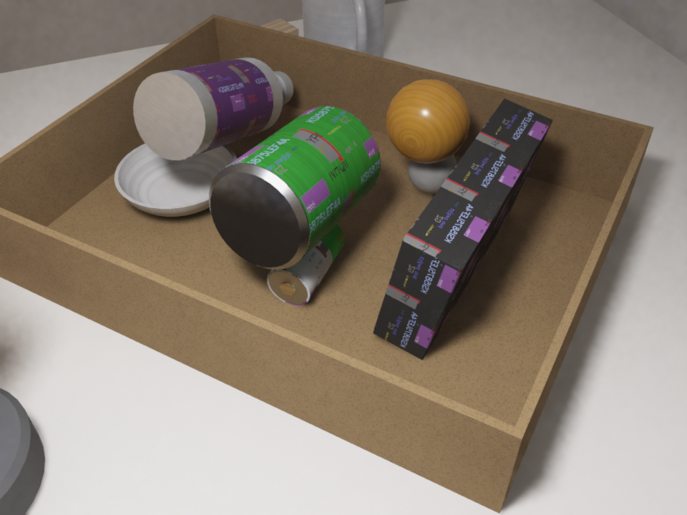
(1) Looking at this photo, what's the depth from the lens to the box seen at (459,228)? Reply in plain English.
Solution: From where the picture was taken, the box seen at (459,228) is about 422 millimeters away.
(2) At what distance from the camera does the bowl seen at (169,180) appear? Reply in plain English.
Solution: The bowl seen at (169,180) appears at a camera distance of 604 millimeters.
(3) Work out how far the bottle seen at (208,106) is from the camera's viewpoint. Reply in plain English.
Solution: The bottle seen at (208,106) sits 506 millimeters from the camera.
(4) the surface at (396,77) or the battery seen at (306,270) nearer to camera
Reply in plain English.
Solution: Of the surface at (396,77) and the battery seen at (306,270), nearest the camera position is the battery seen at (306,270).
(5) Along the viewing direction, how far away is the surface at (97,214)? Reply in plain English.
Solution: The camera sees the surface at (97,214) at a depth of 580 millimeters.
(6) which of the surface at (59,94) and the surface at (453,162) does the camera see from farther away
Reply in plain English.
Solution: Out of the surface at (59,94) and the surface at (453,162), the one further from the camera is the surface at (59,94).
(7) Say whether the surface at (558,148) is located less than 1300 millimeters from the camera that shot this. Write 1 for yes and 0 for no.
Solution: 1
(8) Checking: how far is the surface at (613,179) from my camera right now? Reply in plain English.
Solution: The surface at (613,179) is at a depth of 572 millimeters.
